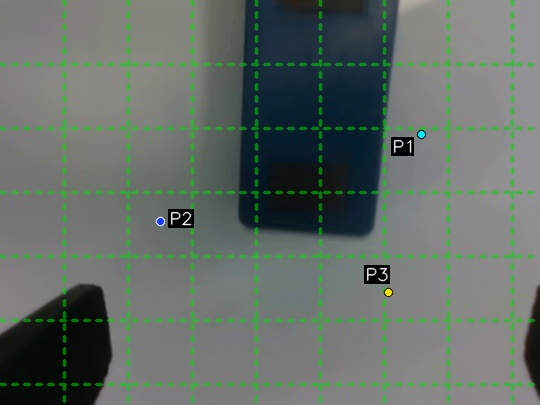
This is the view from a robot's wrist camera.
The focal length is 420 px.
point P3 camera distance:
252 mm
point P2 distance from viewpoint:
260 mm
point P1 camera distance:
238 mm
